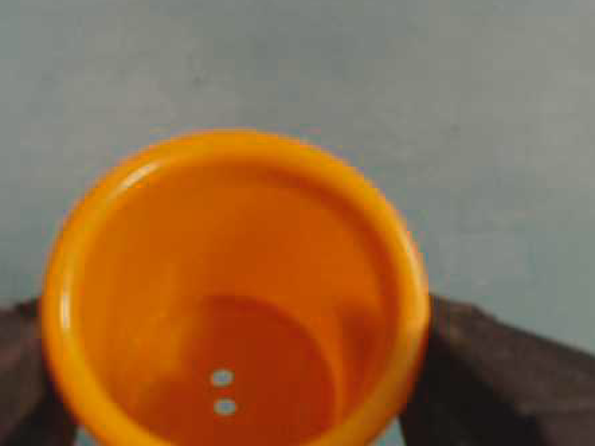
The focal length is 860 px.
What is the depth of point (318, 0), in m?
0.30
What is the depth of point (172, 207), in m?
0.14
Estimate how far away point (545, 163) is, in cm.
27.1
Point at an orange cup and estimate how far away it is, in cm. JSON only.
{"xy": [237, 297], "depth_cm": 16.2}
